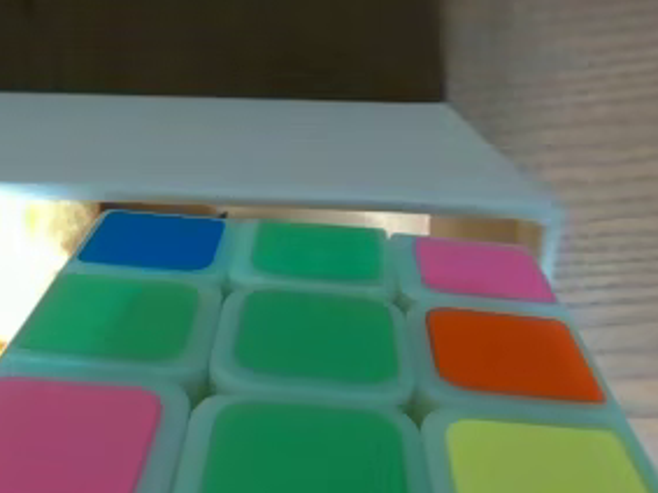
| the spot at pixel (15,280) camera distance (millimeters) | 157 |
| range to the spot at pixel (538,468) (millimeters) | 66 |
| the spot at pixel (154,317) depth estimate (millimeters) | 81 |
| farther item, the spot at pixel (475,26) vs the spot at pixel (189,424) | spot at pixel (475,26) |
| range the spot at pixel (538,468) to the spot at pixel (189,424) (millimeters) | 31 |
| line length the spot at pixel (33,56) to the spot at pixel (475,26) (millimeters) | 118 |
